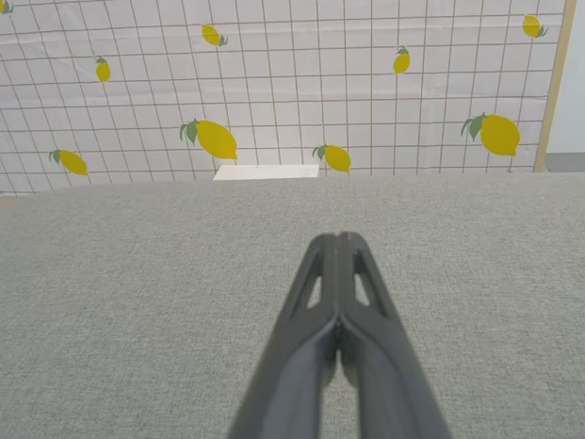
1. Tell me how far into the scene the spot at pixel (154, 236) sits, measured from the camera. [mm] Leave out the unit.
398
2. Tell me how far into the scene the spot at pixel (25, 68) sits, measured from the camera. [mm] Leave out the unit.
968
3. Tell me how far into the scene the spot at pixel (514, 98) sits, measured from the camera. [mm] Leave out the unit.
886
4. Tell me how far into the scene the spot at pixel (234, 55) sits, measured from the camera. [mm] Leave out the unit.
907
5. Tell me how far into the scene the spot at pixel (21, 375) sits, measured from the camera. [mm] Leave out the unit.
282
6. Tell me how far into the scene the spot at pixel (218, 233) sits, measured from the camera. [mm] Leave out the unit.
392
